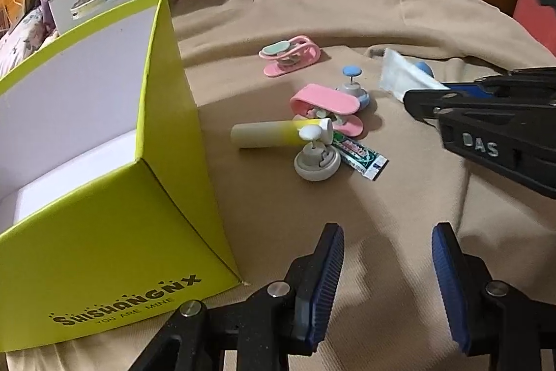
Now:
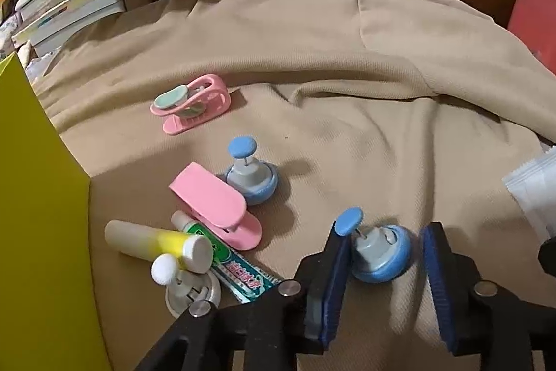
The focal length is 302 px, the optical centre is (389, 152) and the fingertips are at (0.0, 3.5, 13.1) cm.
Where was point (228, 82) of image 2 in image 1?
[314, 44]
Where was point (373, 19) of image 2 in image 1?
[411, 7]
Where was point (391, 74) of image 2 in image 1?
[433, 41]
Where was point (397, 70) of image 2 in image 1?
[437, 38]
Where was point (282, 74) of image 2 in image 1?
[356, 38]
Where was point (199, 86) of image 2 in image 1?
[296, 43]
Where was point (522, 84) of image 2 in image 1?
[523, 52]
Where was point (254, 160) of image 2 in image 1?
[356, 82]
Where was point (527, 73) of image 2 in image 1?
[526, 45]
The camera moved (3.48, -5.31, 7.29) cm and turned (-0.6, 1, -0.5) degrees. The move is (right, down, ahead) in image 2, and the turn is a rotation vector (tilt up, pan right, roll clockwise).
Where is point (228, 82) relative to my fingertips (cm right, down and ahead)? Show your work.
Same point in image 1: (314, 44)
Lens distortion: too large to triangulate
Estimated depth ≈ 17.1 cm
Right of the camera ≈ -10.3 cm
Down from the camera ≈ -4.4 cm
Offset = (right, down, depth) - fingertips = (-10.3, -4.4, 17.1) - (0.0, 3.5, 13.1) = (-10.3, -7.9, 4.0) cm
Between the fingers? no
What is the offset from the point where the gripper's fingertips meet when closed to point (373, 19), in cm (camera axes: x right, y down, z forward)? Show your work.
Same point in image 1: (411, 7)
Lens distortion: too large to triangulate
Estimated depth ≈ 23.8 cm
Right of the camera ≈ -1.3 cm
Down from the camera ≈ -11.2 cm
Offset = (right, down, depth) - fingertips = (-1.3, -11.2, 23.8) - (0.0, 3.5, 13.1) = (-1.3, -14.7, 10.7) cm
Between the fingers? no
